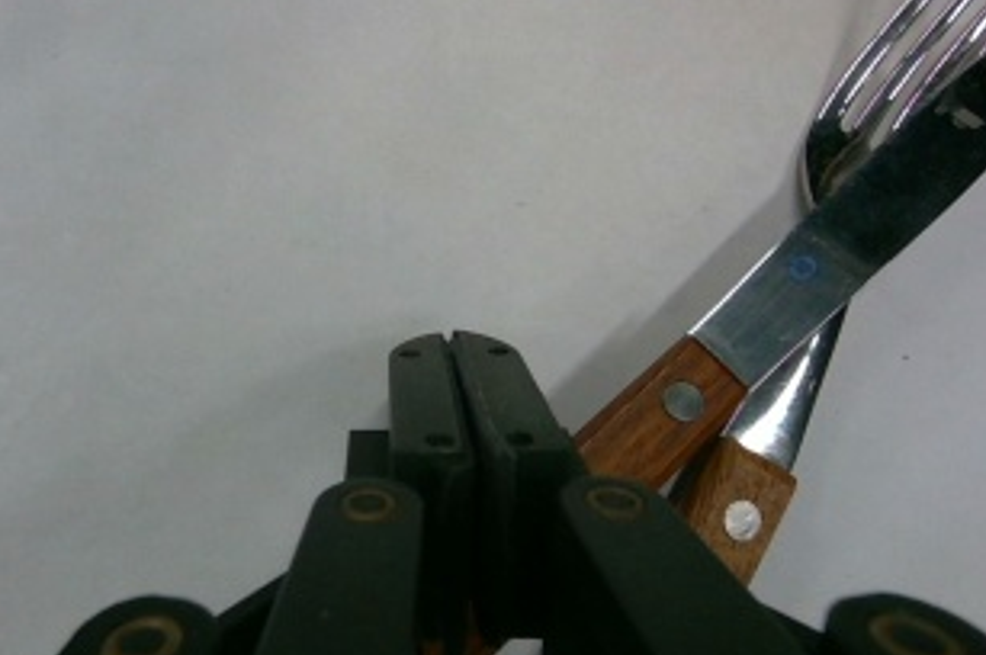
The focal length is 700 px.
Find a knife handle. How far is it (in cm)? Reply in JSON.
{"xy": [669, 415], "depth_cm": 10.2}
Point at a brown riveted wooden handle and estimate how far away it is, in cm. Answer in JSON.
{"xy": [740, 476], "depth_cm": 10.3}
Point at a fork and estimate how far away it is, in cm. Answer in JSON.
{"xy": [961, 14], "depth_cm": 13.4}
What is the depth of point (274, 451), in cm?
10.6
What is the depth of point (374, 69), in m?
0.12
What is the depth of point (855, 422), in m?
0.12
